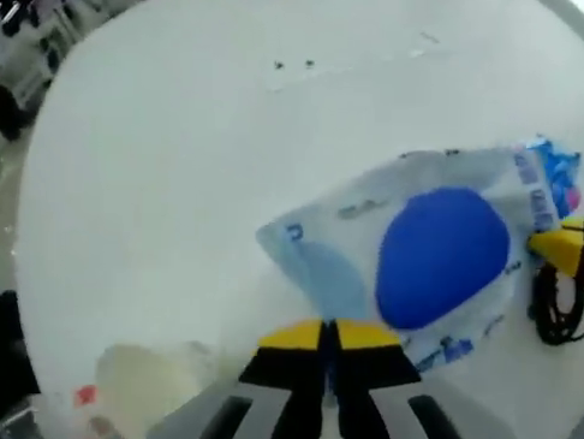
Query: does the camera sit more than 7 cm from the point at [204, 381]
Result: yes
